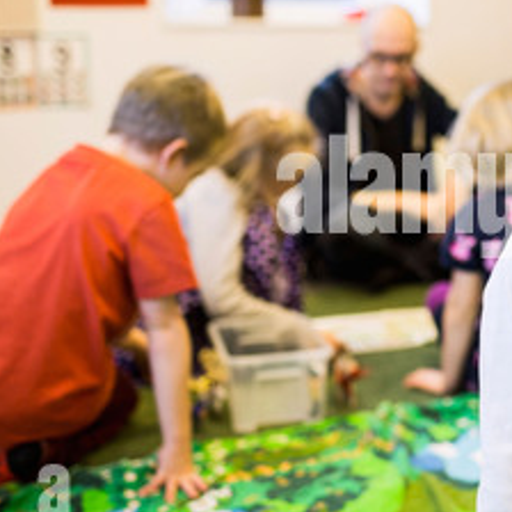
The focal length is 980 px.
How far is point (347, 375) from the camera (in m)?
1.653
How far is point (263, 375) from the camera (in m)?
1.543
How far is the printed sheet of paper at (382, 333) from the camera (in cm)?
206.9
